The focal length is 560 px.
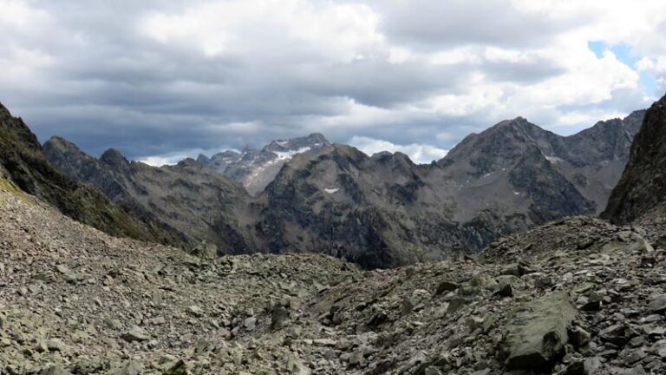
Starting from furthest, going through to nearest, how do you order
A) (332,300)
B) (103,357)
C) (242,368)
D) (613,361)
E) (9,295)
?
1. (332,300)
2. (9,295)
3. (103,357)
4. (242,368)
5. (613,361)

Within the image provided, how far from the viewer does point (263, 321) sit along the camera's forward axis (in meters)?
37.1

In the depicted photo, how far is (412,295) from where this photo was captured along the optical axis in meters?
29.9

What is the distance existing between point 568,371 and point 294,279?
39.4 metres

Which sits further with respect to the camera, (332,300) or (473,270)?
(332,300)

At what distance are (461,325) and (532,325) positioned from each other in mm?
4508

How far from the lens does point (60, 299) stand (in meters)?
33.4

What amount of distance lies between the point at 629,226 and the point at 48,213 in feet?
163

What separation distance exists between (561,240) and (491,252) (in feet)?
22.4

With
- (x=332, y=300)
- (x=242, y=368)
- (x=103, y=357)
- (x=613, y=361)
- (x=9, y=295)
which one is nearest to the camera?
(x=613, y=361)

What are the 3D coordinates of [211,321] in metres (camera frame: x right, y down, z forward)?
(-8.17, 8.98, 37.28)

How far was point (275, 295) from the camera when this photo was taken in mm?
44656

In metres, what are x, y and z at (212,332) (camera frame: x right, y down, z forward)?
(-7.75, 9.31, 35.88)

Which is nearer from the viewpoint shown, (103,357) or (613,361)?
(613,361)

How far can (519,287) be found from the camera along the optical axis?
2302 cm

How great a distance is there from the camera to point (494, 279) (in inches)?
1014

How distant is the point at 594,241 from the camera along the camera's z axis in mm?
31516

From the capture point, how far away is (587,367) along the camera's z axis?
13.4 meters

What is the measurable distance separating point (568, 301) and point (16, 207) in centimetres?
4699

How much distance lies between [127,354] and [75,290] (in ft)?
38.4

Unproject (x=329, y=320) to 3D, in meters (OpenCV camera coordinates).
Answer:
(-0.18, 7.87, 32.88)

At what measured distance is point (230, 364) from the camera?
20.9 meters
